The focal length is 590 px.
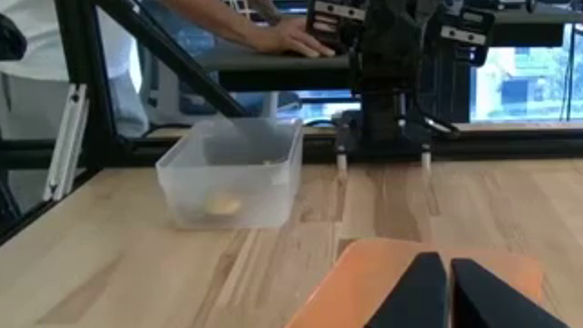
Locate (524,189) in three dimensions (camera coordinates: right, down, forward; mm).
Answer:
(262, 29, 627)

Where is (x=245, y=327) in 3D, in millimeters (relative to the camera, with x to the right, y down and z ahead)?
(-31, 118, 433)

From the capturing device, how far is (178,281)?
0.507 metres

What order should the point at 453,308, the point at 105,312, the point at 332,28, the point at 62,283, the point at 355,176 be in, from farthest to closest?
the point at 355,176
the point at 332,28
the point at 62,283
the point at 105,312
the point at 453,308

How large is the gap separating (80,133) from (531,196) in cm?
54.2

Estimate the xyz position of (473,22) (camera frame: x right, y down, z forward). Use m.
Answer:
(0.177, -0.138, 0.550)

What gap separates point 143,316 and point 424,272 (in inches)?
15.80

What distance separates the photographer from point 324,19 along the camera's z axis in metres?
0.568

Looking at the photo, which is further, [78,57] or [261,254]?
[78,57]

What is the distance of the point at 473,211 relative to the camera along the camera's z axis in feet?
1.924

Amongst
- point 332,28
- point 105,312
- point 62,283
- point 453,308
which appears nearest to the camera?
point 453,308

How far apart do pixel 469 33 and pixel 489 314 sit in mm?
523

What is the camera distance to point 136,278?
20.51 inches

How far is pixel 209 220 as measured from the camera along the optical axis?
59.5 cm

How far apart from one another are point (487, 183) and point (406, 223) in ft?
0.473

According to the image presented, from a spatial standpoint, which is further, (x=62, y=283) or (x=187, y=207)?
(x=187, y=207)

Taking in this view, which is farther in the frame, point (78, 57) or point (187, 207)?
point (78, 57)

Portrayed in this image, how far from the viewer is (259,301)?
0.463 meters

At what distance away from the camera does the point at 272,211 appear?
22.98 inches

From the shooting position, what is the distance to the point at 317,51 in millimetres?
603

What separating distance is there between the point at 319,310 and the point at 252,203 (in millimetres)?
180

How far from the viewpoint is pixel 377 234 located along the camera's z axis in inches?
21.93

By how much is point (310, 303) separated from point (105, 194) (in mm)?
368
